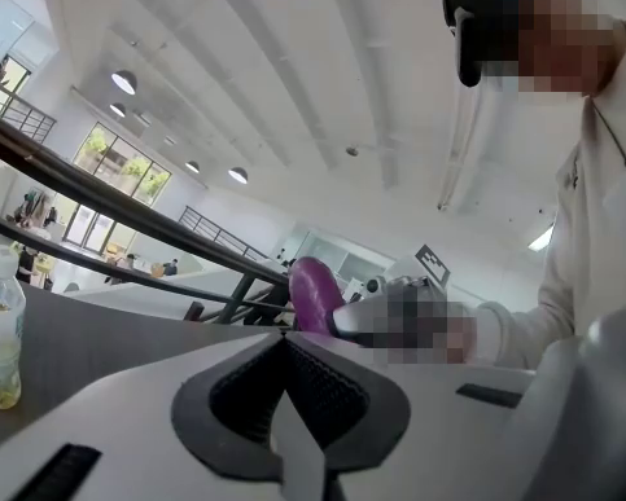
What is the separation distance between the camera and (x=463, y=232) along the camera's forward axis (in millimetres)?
3232

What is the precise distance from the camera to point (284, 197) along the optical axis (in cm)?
489.3

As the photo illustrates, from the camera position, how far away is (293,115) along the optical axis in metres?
3.34

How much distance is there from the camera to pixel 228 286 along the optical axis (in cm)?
281.7

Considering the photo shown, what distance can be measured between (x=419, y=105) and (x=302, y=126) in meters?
2.28

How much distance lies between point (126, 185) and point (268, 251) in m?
5.56

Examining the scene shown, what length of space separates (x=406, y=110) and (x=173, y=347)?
3277 mm

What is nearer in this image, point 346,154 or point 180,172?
point 346,154

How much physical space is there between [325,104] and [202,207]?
5.24 m

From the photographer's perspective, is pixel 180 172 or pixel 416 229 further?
pixel 180 172

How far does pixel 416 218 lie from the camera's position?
3.63m

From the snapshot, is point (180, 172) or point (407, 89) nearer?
point (407, 89)

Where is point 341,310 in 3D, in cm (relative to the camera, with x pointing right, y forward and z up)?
(2.5, 16.8, -5.2)

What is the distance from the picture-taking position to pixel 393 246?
11.963ft

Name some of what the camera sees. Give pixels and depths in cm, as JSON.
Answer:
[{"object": "eggplant", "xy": [313, 293], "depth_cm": 18.9}]

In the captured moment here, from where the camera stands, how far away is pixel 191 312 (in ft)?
7.66

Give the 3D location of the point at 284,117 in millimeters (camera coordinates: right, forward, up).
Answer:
(-520, 3466, 2739)

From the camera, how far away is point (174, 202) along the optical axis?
5673 millimetres
